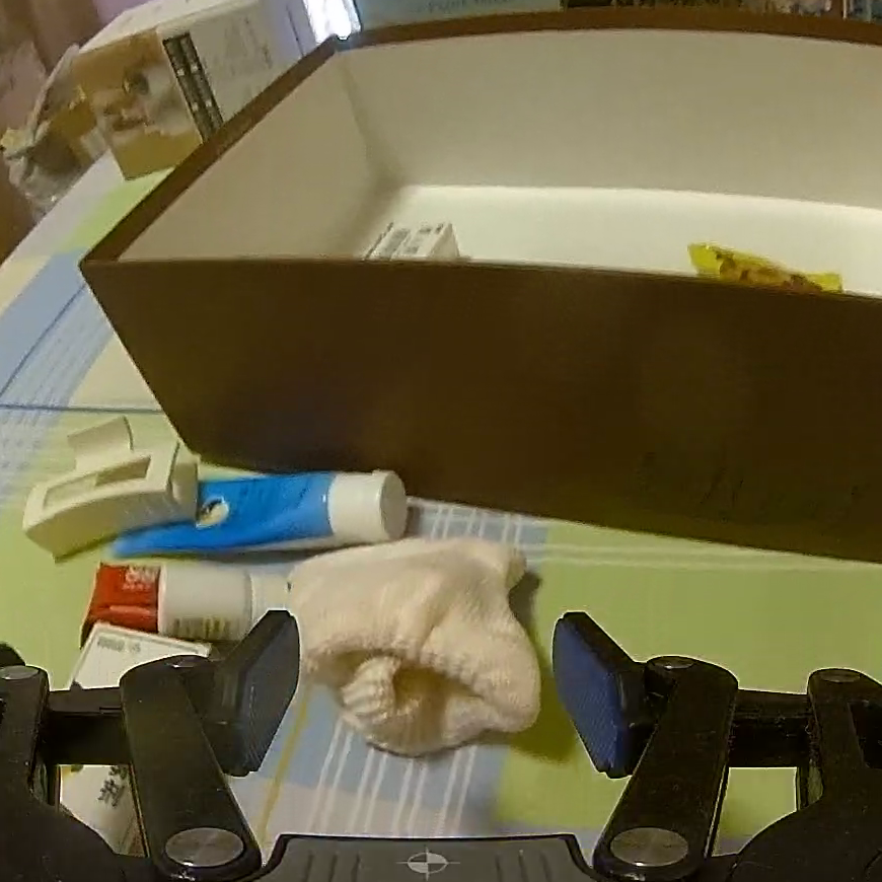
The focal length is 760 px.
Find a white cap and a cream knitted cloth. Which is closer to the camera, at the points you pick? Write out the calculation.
White cap: pixel (368, 507), depth ~ 28.5 cm
Cream knitted cloth: pixel (419, 644), depth ~ 21.1 cm
Comparison: 21.1 < 28.5
Closer to the camera: cream knitted cloth
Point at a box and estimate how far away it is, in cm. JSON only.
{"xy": [560, 370], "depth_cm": 22.9}
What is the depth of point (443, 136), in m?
0.446
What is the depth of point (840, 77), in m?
0.322
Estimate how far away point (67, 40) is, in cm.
151.0
